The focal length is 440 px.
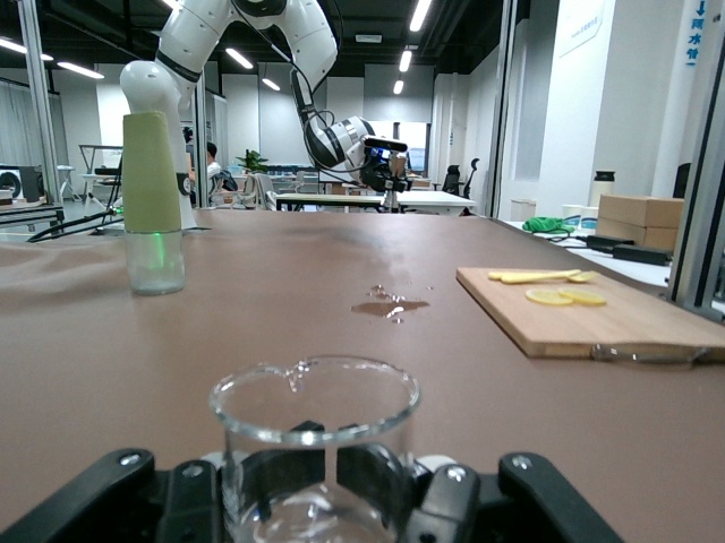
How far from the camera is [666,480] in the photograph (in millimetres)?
250

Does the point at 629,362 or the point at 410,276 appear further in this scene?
the point at 410,276

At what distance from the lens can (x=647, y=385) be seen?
0.37 meters

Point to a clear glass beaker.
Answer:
[313,422]

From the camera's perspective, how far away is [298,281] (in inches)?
26.86

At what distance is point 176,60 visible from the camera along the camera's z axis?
0.95m

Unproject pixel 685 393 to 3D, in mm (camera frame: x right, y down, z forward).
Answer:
(262, 98, 356)

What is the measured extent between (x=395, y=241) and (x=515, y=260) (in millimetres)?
312

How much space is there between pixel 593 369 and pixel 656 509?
0.593 ft

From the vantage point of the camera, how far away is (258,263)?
0.80 metres

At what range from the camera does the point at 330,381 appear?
0.524 ft

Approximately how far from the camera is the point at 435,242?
110.1 centimetres

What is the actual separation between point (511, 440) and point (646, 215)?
100.5cm

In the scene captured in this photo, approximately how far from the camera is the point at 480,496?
10.6 centimetres

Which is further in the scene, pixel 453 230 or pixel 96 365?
pixel 453 230

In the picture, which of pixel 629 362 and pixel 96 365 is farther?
pixel 629 362

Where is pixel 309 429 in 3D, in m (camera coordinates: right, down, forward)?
(-0.018, 0.051, 0.142)

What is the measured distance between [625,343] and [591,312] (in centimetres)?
9.0
